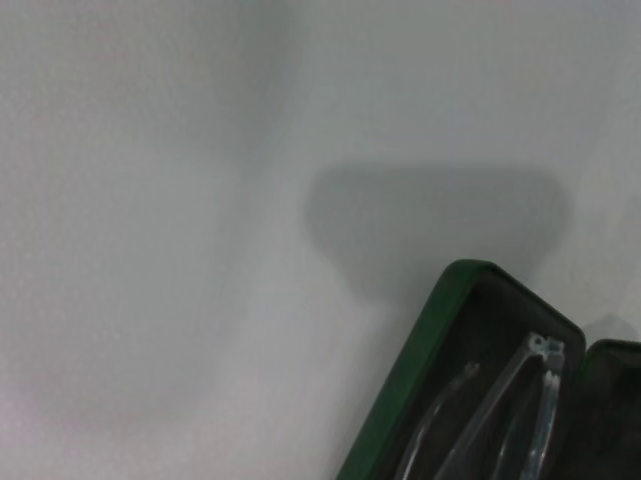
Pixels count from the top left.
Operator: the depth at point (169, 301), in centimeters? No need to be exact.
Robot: About 19 centimeters
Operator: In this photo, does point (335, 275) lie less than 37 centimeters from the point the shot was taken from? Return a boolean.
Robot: True
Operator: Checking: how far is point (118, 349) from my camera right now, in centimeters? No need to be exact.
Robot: About 19 centimeters
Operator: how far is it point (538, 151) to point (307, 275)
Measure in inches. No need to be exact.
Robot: About 4 inches
